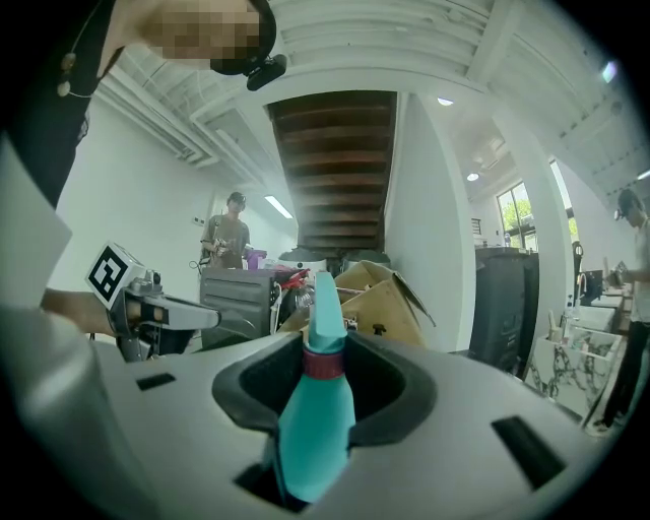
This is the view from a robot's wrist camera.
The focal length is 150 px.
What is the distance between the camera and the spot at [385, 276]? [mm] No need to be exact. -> 608 mm
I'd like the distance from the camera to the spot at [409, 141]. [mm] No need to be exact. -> 1162 mm
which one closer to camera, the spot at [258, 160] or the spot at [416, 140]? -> the spot at [416, 140]
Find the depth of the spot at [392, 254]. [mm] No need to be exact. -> 1979 mm
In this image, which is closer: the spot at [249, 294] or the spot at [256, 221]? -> the spot at [249, 294]
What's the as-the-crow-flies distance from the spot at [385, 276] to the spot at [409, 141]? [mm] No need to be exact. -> 1452 mm
